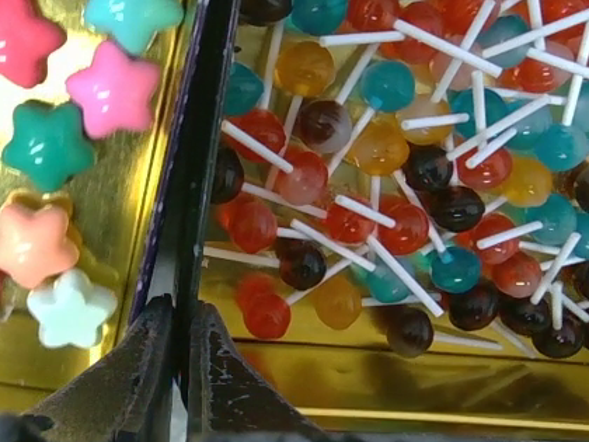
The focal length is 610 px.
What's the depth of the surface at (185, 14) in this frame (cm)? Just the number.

13.5

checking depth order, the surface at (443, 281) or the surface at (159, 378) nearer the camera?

surface at (159, 378)

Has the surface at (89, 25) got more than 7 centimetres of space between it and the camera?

yes

